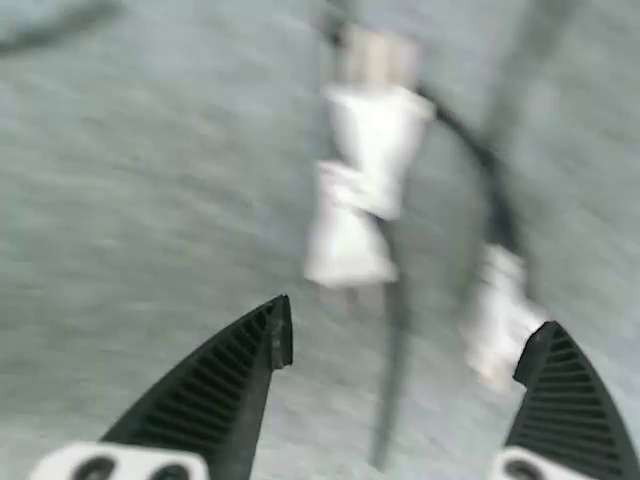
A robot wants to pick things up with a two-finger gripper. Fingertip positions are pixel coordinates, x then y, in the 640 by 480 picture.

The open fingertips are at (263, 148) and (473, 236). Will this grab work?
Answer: No

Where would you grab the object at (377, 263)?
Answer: [[350, 292], [376, 69]]

